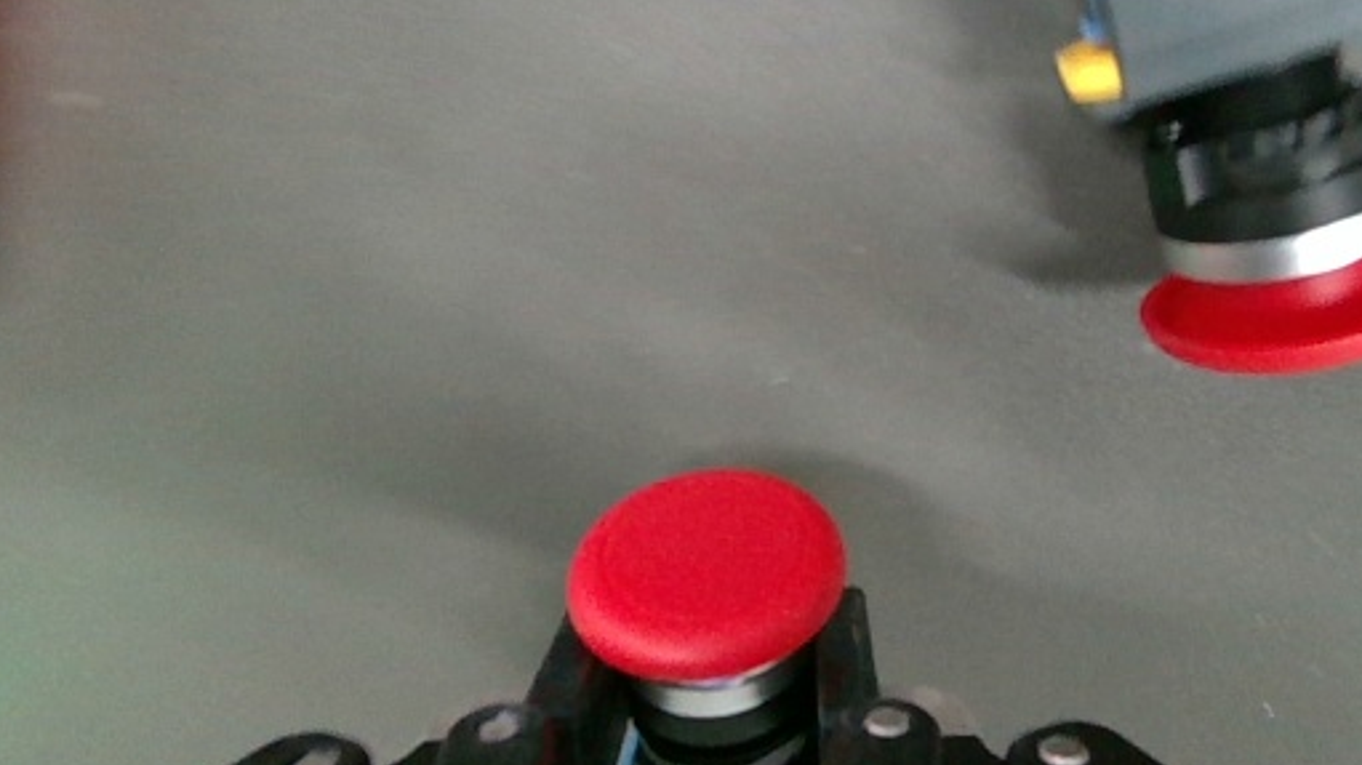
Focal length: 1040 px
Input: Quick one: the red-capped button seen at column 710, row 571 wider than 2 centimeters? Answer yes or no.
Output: Yes
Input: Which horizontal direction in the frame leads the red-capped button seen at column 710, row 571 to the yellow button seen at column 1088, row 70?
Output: right
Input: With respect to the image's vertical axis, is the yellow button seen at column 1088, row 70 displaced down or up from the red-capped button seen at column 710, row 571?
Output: up
